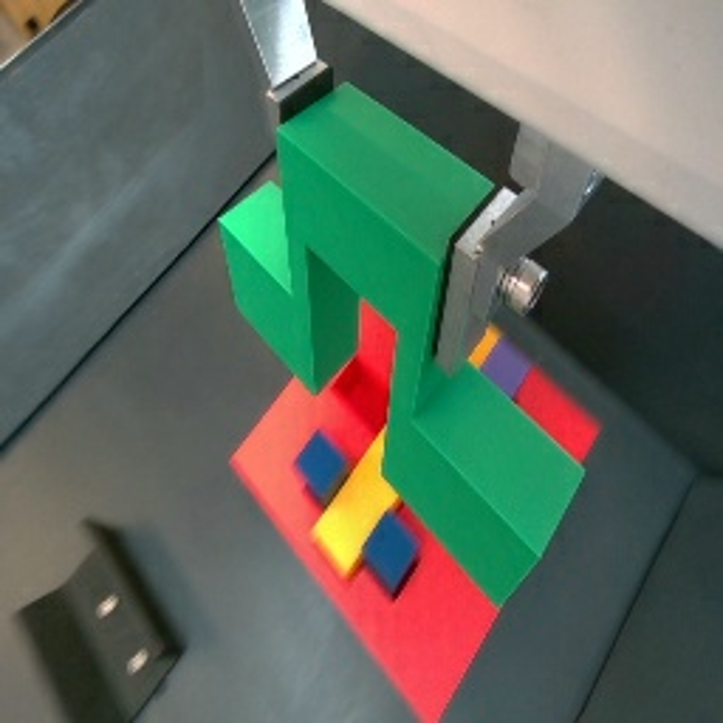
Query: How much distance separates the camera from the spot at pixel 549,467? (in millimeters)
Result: about 145 millimeters
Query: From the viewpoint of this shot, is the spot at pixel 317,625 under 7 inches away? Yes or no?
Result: no
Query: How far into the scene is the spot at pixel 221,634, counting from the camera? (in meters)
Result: about 0.398 meters
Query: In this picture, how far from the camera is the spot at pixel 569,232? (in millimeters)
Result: about 376 millimeters
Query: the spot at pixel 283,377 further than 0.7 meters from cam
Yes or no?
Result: no
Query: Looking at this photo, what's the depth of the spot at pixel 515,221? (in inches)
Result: about 3.9 inches
